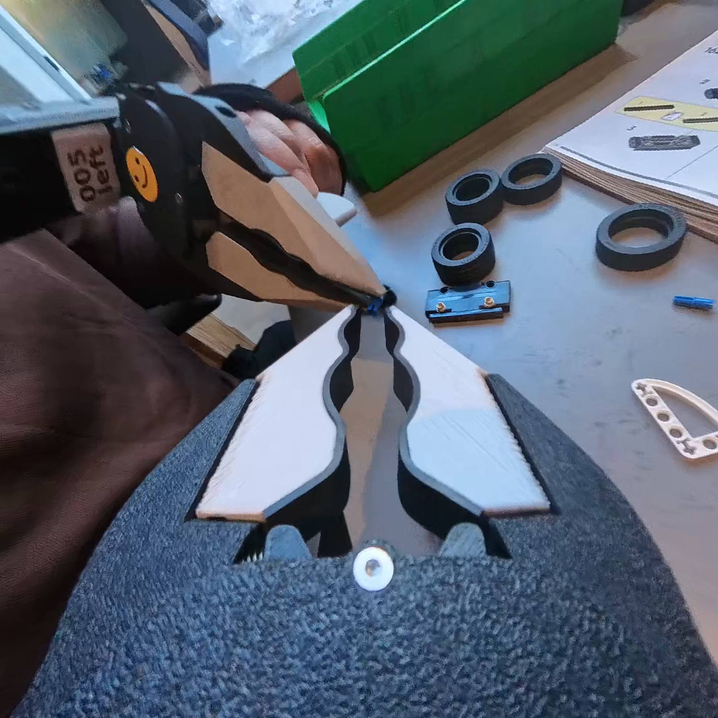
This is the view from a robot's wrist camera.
Relative to the camera, point (509, 190) sits at a depth of 0.258m.
Between point (531, 321) and point (457, 122), the nearer to the camera turns out to be point (531, 321).
Of the two, point (276, 213) and point (201, 202), the one nearest the camera is point (276, 213).
